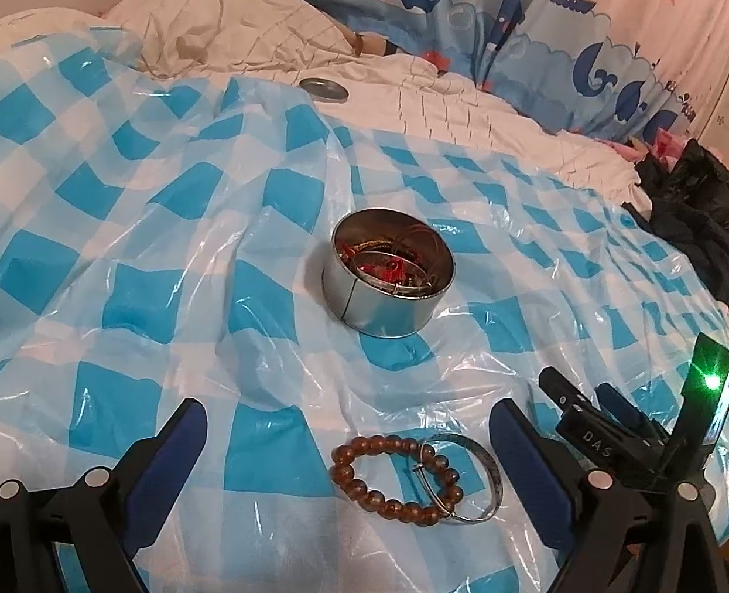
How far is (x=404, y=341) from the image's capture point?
278 mm

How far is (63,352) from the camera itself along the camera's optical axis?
0.161 m

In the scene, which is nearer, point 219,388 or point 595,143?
point 219,388

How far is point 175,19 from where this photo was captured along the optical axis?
464 millimetres

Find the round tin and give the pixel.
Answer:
[386,285]

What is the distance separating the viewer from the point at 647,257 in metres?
0.607

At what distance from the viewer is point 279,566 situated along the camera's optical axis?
0.429ft

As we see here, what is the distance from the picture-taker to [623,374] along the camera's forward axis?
0.318 metres

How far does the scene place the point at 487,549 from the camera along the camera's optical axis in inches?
6.41

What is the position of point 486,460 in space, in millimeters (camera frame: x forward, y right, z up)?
(214, 83, -108)

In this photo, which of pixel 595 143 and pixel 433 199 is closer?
pixel 433 199

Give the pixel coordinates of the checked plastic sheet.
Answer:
(55,226)

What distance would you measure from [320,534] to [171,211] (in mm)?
251

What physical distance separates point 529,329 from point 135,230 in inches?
13.62

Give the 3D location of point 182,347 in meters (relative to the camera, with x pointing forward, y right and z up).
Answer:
(0.215, -0.119, -0.034)

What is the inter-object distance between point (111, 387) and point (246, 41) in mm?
801

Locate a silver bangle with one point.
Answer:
(486, 469)

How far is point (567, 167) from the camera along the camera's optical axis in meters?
0.779

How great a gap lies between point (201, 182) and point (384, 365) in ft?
0.697

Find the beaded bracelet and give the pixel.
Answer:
(396, 477)

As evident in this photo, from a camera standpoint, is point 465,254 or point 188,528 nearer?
point 188,528
